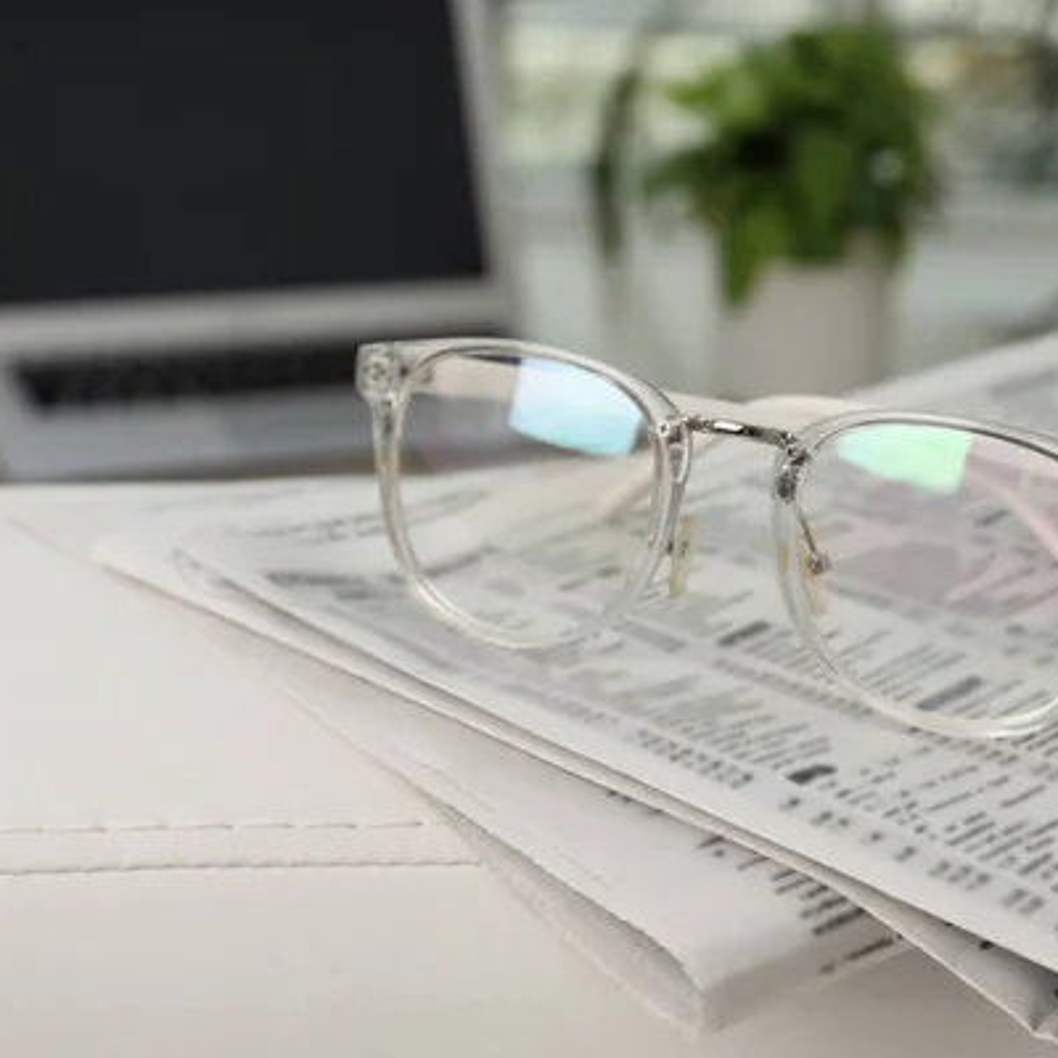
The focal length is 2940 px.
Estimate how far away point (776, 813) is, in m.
0.412
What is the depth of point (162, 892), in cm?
42.2
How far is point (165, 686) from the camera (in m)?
0.464
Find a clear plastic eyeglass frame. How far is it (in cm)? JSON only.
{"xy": [794, 450], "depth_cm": 47.0}
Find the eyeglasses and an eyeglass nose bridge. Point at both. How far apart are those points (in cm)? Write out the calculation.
Eyeglasses: at (850, 538), depth ≈ 50.8 cm
Eyeglass nose bridge: at (757, 437), depth ≈ 47.6 cm
Offset across the image ≈ 2.3 cm
Depth offset = 50.8 - 47.6 = 3.2 cm
Total distance = √(offset across the image² + depth offset²) = √(2.3² + 3.2²) = 3.9 cm
